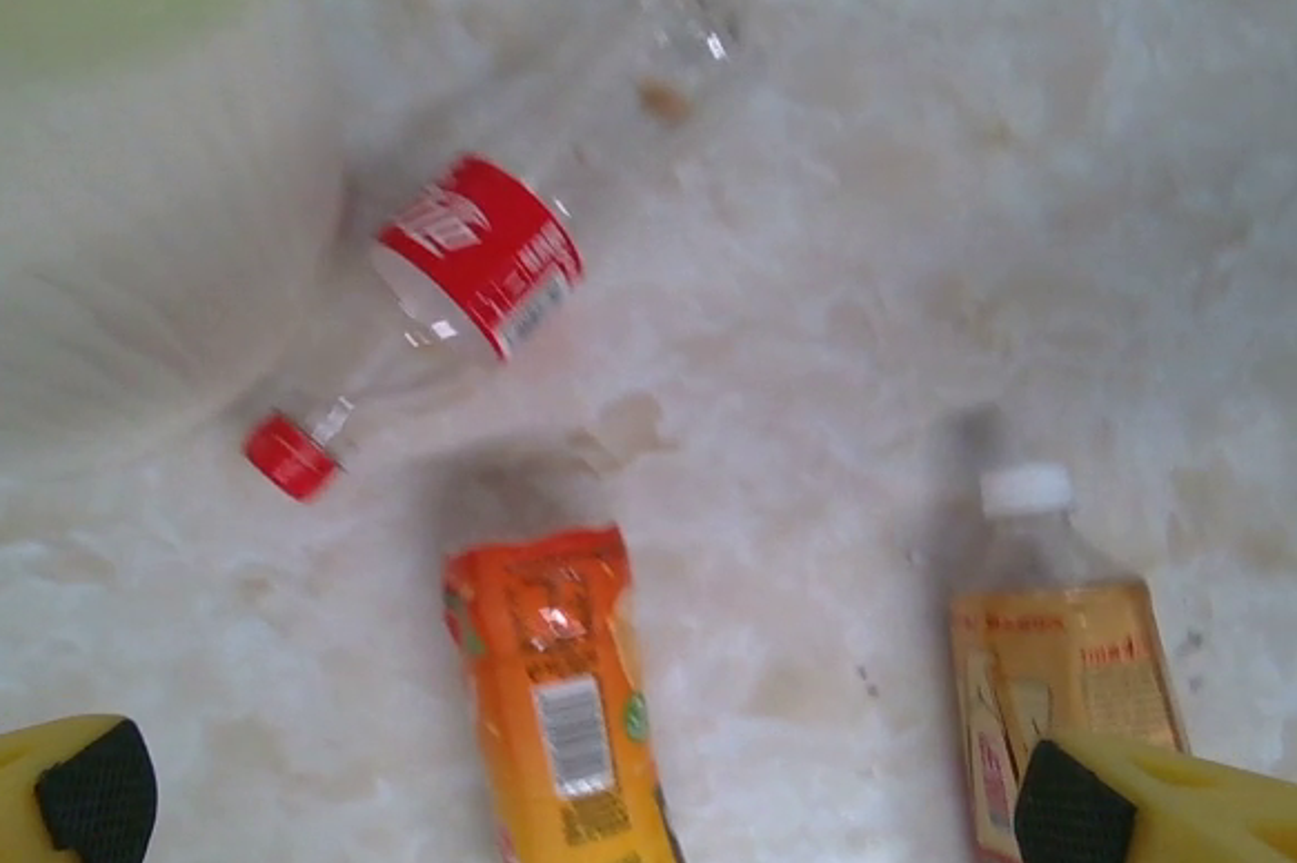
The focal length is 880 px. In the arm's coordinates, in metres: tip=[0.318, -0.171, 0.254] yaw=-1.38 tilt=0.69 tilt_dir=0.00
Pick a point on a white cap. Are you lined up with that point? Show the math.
White cap: pixel (1026, 492)
Where the gripper would land if lowered vertically: (493, 685)
Gap right in the picture ≈ 0.187 m
Gap up in the picture ≈ 0.066 m
Picture right, in the arm's axes = (cos(yaw), sin(yaw)) = (cos(-1.38), sin(-1.38)) = (0.190, -0.982)
Picture up, in the arm's axes = (-sin(yaw), cos(yaw)) = (0.982, 0.190)
Move = gap right · picture right + gap up · picture up = 0.187 · (0.190, -0.982) + 0.066 · (0.982, 0.190) = (0.100, -0.171) m
Target = tip + move = (0.318, -0.171) + (0.100, -0.171) = (0.418, -0.342) m
Length of the move = √(0.100² + (-0.171)²) = 0.198 m
Lined up (within 0.02 m)? 0.198 ≥ 0.02, so no
